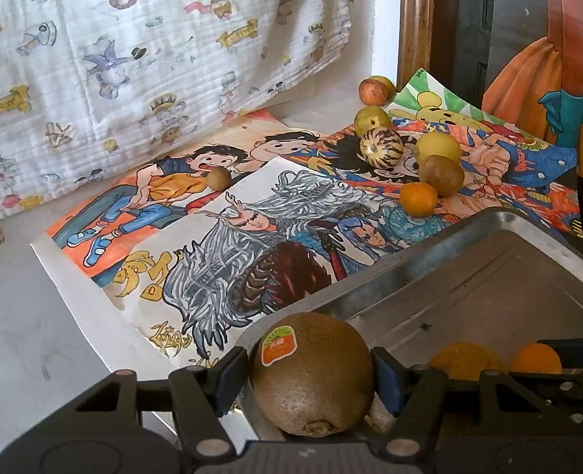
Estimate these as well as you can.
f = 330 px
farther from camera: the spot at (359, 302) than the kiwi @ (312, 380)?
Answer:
Yes.
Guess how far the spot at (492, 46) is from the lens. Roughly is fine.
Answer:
Around 0.64 m.
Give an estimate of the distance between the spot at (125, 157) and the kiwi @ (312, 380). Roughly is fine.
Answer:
Around 0.35 m.
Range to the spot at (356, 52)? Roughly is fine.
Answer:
Around 0.63 m.
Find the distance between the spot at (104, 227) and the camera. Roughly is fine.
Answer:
Around 0.30 m.
